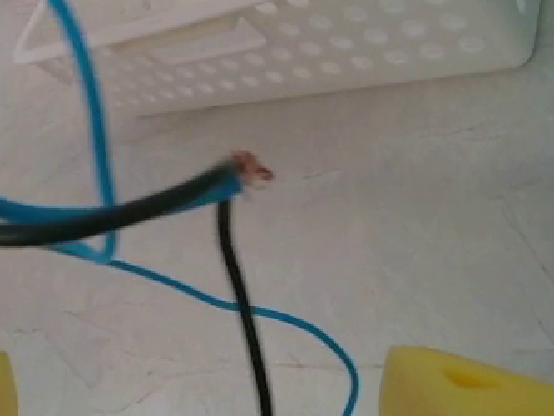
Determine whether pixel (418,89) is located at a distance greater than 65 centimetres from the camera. Nope.
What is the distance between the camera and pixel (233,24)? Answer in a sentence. In this image, the depth of pixel (233,24) is roughly 24.2 centimetres.
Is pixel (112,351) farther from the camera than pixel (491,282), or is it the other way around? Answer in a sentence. Comparing how far pixel (112,351) and pixel (491,282) are from the camera, the farther is pixel (112,351).
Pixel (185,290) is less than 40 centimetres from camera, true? Yep.
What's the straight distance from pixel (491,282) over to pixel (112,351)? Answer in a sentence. The real-world distance between pixel (491,282) and pixel (112,351) is approximately 17.5 centimetres.
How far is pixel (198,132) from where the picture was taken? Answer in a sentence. Looking through the camera, pixel (198,132) is about 34.5 centimetres away.
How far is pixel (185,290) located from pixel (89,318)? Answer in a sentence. The Euclidean distance from pixel (185,290) to pixel (89,318) measures 6.5 centimetres.
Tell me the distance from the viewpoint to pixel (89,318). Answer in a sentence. From the viewpoint of this photo, pixel (89,318) is 32.9 centimetres away.
